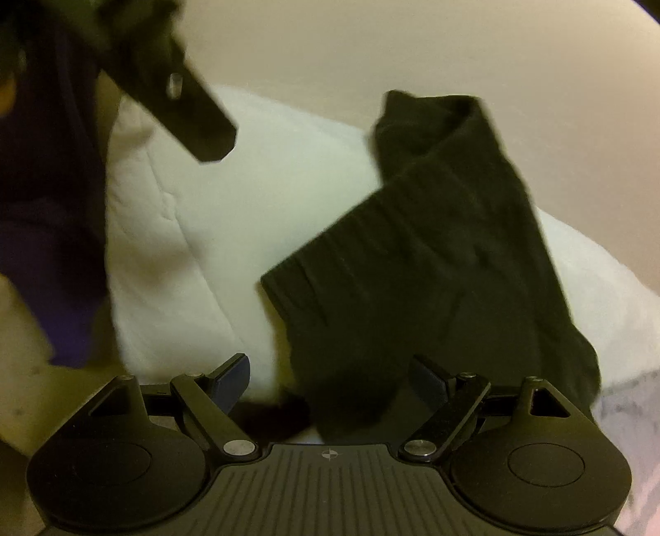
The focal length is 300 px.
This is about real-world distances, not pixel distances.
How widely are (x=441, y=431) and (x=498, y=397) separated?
3.0 cm

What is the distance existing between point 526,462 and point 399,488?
0.091 feet

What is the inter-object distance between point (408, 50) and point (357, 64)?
0.208ft

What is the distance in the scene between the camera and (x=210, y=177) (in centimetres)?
18.9

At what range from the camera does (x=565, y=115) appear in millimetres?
298

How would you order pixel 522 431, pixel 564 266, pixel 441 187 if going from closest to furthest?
pixel 522 431
pixel 441 187
pixel 564 266

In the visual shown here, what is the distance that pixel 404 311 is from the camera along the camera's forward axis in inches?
7.61

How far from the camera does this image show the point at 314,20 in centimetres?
24.7

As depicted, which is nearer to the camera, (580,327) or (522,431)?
(522,431)

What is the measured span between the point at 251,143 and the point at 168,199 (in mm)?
70

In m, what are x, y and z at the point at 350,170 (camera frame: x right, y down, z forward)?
(0.016, -0.078, 0.204)

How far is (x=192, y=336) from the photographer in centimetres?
22.8

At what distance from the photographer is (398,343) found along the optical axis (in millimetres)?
191

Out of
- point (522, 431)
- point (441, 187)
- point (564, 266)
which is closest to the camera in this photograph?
point (522, 431)

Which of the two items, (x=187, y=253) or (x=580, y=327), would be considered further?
(x=580, y=327)

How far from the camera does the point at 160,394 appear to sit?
79 mm

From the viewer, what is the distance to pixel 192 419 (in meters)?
0.07

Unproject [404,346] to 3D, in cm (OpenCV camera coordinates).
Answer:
(4.9, 4.0, 19.1)

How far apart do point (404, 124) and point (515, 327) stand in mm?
177

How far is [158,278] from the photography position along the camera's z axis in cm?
21.0

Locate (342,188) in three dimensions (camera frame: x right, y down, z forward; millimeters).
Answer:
(10, -64, 202)

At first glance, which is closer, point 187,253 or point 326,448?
point 326,448

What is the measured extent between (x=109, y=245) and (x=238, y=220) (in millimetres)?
124
